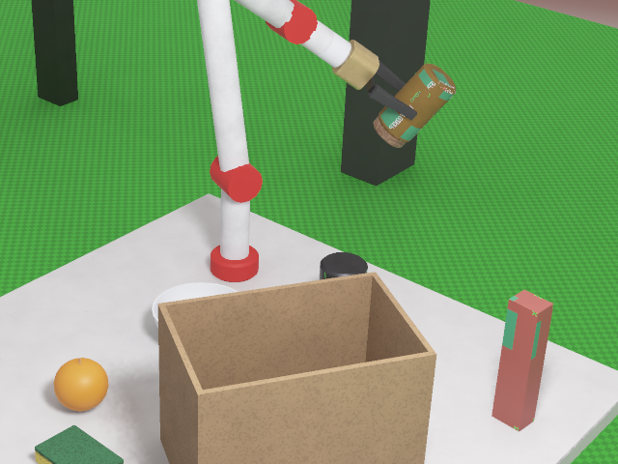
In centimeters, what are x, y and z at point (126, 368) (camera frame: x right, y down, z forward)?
(-27.0, 20.2, 181.6)

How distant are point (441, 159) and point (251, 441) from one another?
3.238 meters

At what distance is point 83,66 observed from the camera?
5251 mm

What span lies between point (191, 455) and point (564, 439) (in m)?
0.550

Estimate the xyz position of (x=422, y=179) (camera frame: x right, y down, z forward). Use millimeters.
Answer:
(411, -191, 4457)

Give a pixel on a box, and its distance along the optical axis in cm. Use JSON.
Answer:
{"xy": [521, 360], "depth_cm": 167.8}

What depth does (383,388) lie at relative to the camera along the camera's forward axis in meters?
1.497

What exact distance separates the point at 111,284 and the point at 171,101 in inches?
118.79

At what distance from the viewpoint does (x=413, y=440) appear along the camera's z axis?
1557 mm

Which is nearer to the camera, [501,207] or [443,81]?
[443,81]

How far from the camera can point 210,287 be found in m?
1.934

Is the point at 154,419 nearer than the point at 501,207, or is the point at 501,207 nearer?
the point at 154,419

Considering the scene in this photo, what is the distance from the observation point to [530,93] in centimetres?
521.0

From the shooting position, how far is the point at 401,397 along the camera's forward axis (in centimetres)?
151.4

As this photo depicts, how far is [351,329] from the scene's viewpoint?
1686 millimetres

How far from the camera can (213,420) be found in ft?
4.703

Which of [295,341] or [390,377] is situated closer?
[390,377]

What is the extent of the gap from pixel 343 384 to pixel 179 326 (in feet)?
0.809
